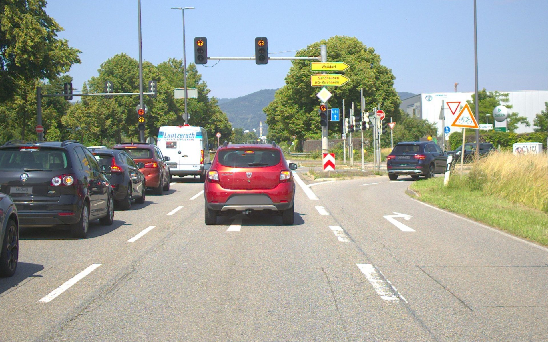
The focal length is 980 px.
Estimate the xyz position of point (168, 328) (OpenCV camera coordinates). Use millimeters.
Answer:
(-887, 1314, 8235)

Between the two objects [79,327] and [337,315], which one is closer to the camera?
[79,327]

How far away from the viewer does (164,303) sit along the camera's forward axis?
9.44 meters

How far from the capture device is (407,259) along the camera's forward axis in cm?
1304

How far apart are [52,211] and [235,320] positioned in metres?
7.50

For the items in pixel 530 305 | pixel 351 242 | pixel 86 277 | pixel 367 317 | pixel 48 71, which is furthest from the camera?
pixel 48 71

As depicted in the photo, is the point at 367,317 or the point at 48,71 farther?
the point at 48,71

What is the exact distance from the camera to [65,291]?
1016 cm

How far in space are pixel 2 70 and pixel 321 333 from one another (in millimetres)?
62608

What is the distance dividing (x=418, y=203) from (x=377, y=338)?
17680 mm

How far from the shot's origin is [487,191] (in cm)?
2786

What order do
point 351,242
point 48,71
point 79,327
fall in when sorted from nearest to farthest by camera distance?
point 79,327
point 351,242
point 48,71

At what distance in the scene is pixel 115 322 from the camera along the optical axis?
8463 millimetres

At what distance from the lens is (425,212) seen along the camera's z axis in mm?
22063

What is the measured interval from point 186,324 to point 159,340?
2.00 feet

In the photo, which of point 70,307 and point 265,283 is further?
point 265,283

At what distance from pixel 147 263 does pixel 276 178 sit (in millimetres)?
5726

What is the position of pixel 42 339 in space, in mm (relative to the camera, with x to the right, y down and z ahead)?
(-1806, 1312, 7653)

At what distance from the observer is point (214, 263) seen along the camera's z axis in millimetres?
12736

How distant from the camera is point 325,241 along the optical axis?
15.6 metres

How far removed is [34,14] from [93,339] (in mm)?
64408

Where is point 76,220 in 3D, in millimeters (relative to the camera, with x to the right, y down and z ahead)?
(-3109, 780, 15434)

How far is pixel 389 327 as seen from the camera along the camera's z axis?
822 centimetres
